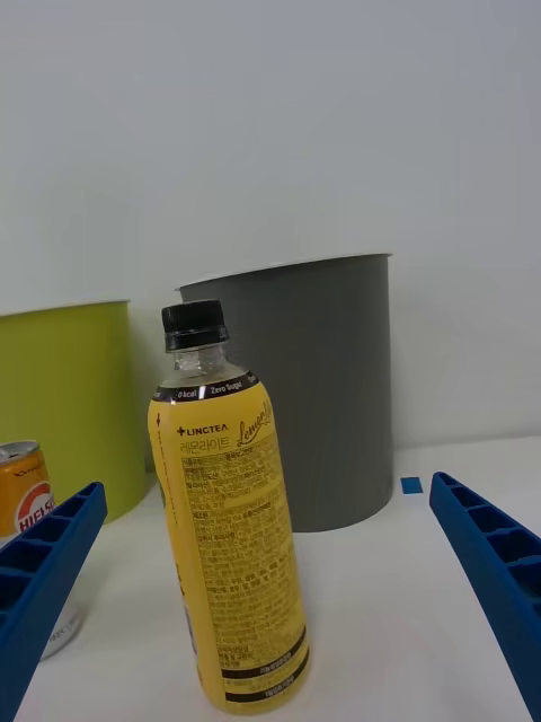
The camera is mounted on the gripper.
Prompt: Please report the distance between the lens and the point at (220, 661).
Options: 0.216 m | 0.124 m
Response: 0.216 m

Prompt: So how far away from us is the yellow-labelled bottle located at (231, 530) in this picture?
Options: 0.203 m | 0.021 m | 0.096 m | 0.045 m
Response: 0.203 m

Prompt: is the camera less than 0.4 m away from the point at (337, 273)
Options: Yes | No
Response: Yes

